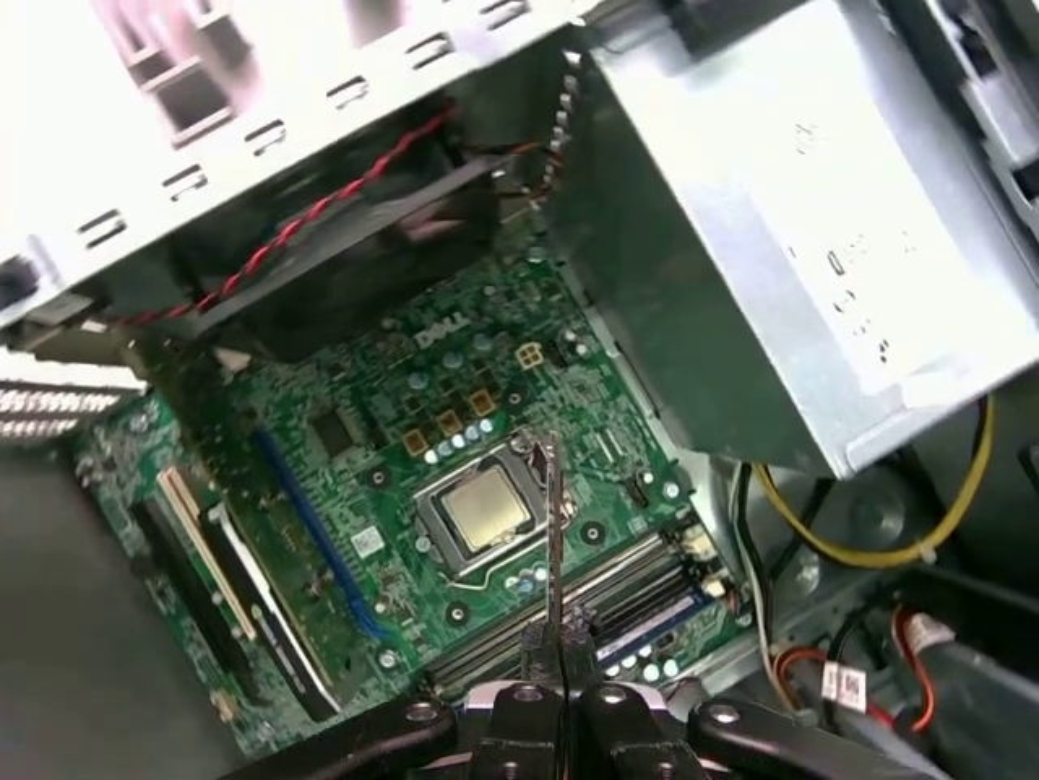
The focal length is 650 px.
> Is the processor socket less than 35 mm wide?
A. No
B. Yes
A. No
> Tell me the move, in the camera's own directions (left/right, up/down, forward/back), that brings the green motherboard at (344, 499) to where the processor socket at (481, 512) is.
A. right: 65 mm / down: 6 mm / back: 3 mm
B. left: 65 mm / down: 6 mm / back: 3 mm
A. right: 65 mm / down: 6 mm / back: 3 mm
